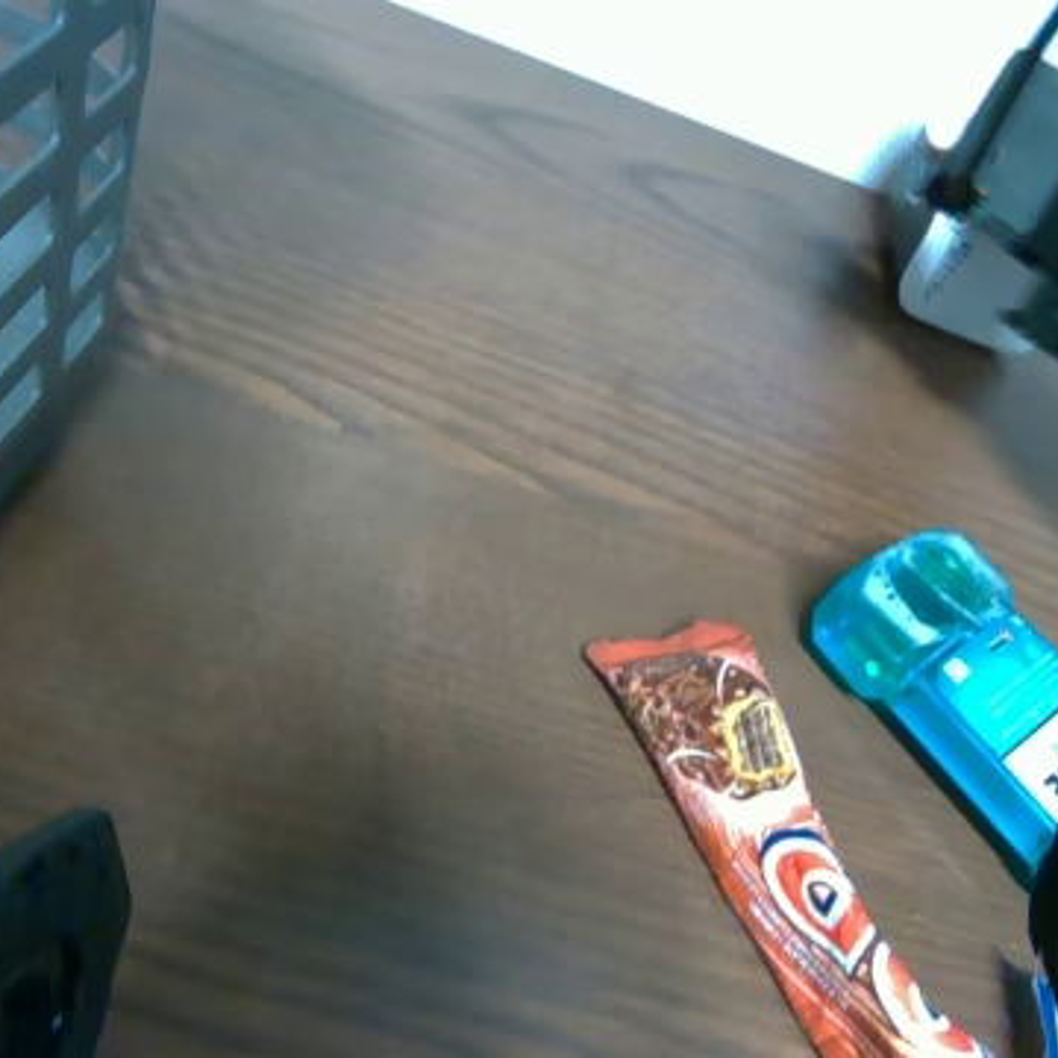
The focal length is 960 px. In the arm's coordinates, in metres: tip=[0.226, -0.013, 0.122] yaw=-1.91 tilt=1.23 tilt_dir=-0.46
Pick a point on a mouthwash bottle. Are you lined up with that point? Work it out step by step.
Mouthwash bottle: pixel (924, 636)
Spot straight below the gripper: below the image
Gap right in the image ≈ 0.149 m
Gap up in the image ≈ 0.136 m
Image right, in the arm's axes = (cos(yaw), sin(yaw)) = (cos(-1.91), sin(-1.91)) = (-0.333, -0.943)
Image up, in the arm's axes = (-sin(yaw), cos(yaw)) = (0.943, -0.333)
Move = gap right × image right + gap up × image up = 0.149 × (-0.333, -0.943) + 0.136 × (0.943, -0.333) = (0.079, -0.186) m
New position = tip + move = (0.226, -0.013) + (0.079, -0.186) = (0.305, -0.199) m
Distance to move = √(0.079² + (-0.186)²) = 0.202 m
Lined up (within 0.02 m)? 0.202 ≥ 0.02, so no
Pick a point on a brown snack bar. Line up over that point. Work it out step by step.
Brown snack bar: pixel (689, 680)
Spot straight below the gripper: below the image
Gap right in the image ≈ 0.076 m
Gap up in the image ≈ 0.114 m
Image right, in the arm's axes = (cos(yaw), sin(yaw)) = (cos(-1.91), sin(-1.91)) = (-0.333, -0.943)
Image up, in the arm's axes = (-sin(yaw), cos(yaw)) = (0.943, -0.333)
Move = gap right × image right + gap up × image up = 0.076 × (-0.333, -0.943) + 0.114 × (0.943, -0.333) = (0.082, -0.110) m
New position = tip + move = (0.226, -0.013) + (0.082, -0.110) = (0.308, -0.123) m
Distance to move = √(0.082² + (-0.110)²) = 0.137 m
Lined up before moving (within 0.02 m)? 0.137 ≥ 0.02, so no
